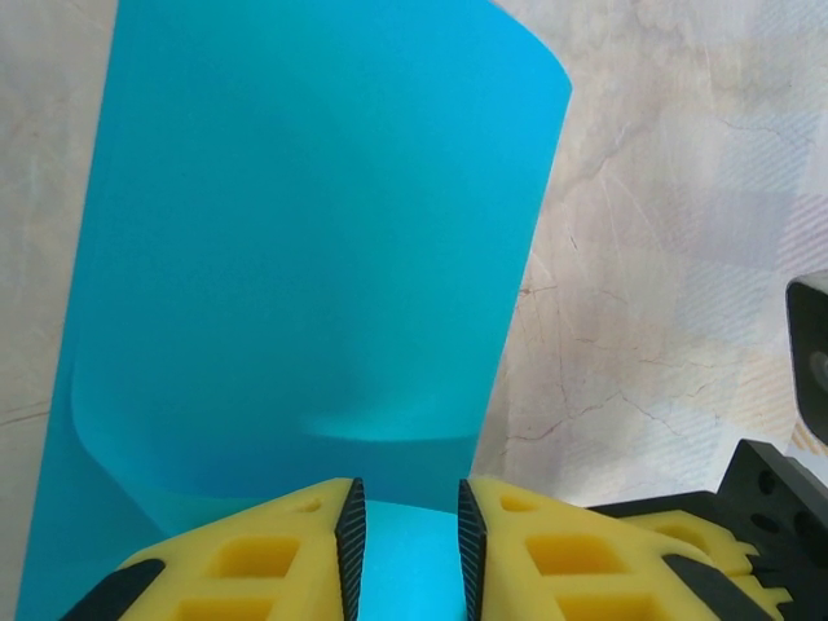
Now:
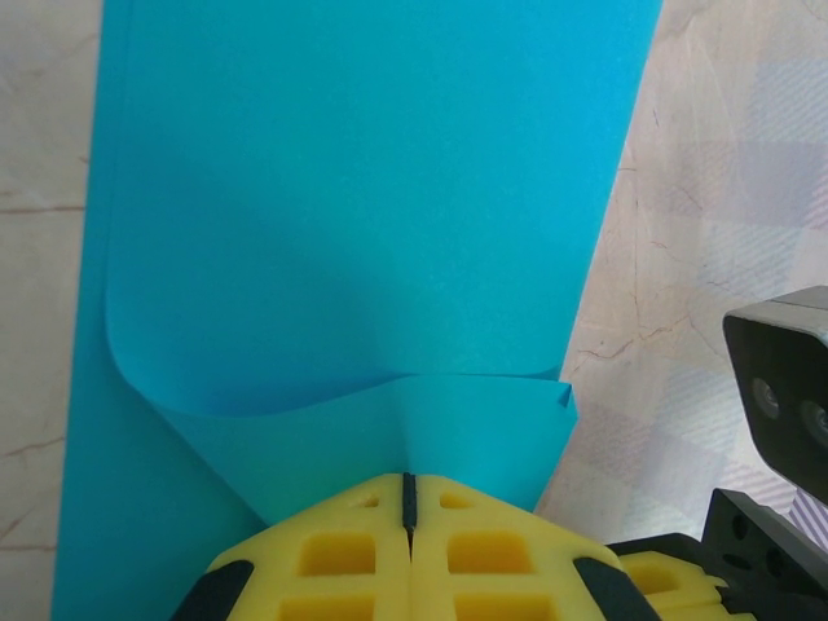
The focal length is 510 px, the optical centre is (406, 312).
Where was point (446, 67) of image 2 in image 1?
[374, 253]
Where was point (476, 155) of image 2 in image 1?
[402, 309]
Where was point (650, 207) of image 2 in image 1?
[572, 313]
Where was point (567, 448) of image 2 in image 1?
hidden
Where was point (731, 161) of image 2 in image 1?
[656, 259]
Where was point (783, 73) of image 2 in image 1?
[705, 179]
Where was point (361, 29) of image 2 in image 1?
[302, 243]
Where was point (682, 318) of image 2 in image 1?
[613, 395]
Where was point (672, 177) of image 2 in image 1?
[593, 285]
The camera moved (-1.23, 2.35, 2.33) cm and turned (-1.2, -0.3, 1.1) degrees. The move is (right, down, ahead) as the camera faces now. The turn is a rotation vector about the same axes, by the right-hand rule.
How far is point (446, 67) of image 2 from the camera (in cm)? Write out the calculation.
Same point in image 1: (374, 253)
Lens distortion: small
Without the rotation = (374, 253) rotated by (1.2, 0.3, -1.1) degrees = (375, 243)
Disparity in y = 243 - 67 = 176 px
Pixels from centre = 243 - 312 = -69 px
Depth = (focal length × move down - pixels from centre × move ahead) / disparity = (510 × 2.35 - (-69) × 2.33) / 176 = (1198.5 - (-160.77)) / 176 = 1359.27 / 176 = 7.7 cm
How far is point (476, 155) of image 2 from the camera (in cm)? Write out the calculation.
Same point in image 1: (402, 309)
Lens distortion: small
Without the rotation = (402, 309) rotated by (1.2, 0.3, -1.1) degrees = (405, 298)
Disparity in y = 298 - 155 = 143 px
Pixels from centre = 298 - 312 = -14 px
Depth = (focal length × move down - pixels from centre × move ahead) / disparity = (510 × 2.35 - (-14) × 2.33) / 143 = (1198.5 - (-32.62)) / 143 = 1231.12 / 143 = 8.6 cm
